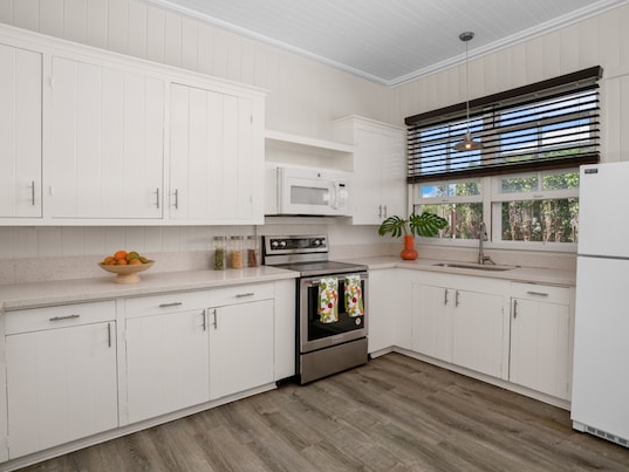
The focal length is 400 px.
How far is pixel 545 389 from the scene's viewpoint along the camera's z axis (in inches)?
107

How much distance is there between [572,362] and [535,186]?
152cm

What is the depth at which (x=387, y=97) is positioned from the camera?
15.0ft

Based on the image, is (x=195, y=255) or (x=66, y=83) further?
(x=195, y=255)

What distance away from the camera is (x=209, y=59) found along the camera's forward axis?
3.25 metres

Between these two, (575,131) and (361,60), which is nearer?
(575,131)

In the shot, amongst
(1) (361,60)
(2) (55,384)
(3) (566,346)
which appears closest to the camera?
(2) (55,384)

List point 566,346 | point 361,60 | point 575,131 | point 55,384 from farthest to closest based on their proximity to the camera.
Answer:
point 361,60 > point 575,131 > point 566,346 > point 55,384

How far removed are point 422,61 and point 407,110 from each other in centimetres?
59

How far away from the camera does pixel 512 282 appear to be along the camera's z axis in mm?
2911

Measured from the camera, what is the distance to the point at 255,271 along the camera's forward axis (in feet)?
10.2

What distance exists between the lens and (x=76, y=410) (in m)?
2.19

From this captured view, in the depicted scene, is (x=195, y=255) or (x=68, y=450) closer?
(x=68, y=450)

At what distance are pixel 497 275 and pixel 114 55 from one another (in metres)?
3.01

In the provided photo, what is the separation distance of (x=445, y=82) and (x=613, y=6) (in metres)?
1.44

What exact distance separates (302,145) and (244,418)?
7.58 ft

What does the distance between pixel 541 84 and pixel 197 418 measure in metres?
3.61

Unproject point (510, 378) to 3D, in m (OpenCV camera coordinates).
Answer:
(1.47, 1.07, 2.93)

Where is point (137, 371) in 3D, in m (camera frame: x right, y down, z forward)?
(-1.05, 0.81, 2.39)

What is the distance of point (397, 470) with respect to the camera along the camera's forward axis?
80.6 inches

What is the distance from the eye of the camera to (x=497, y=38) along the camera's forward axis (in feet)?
11.3

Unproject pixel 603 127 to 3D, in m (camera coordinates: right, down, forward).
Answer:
(2.16, -0.81, 2.91)

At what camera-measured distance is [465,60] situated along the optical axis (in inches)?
150
